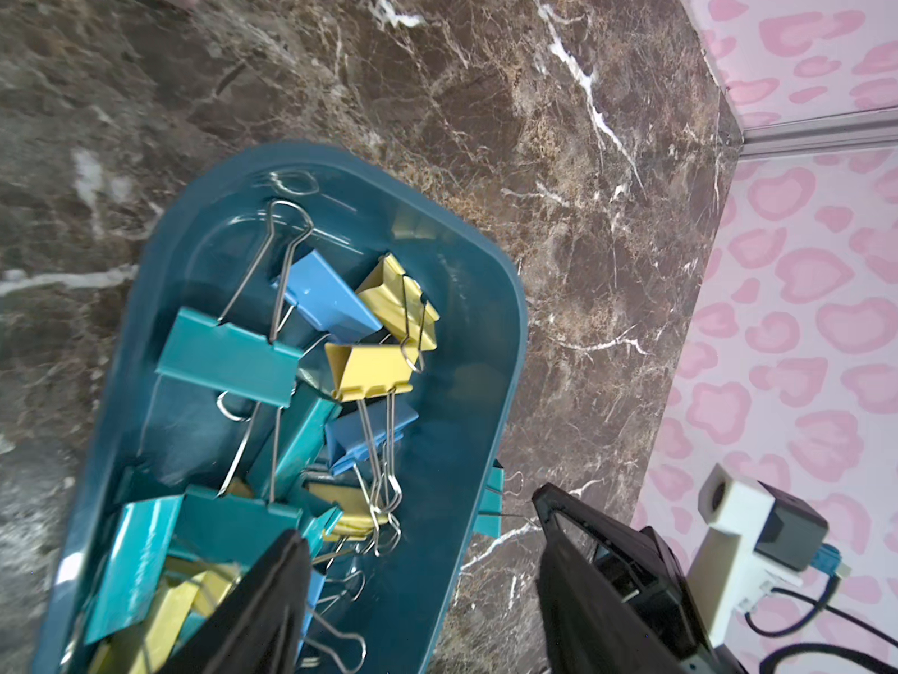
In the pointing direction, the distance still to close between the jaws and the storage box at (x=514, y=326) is 11 centimetres.
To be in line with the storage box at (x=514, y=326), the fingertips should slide 5 centimetres right.
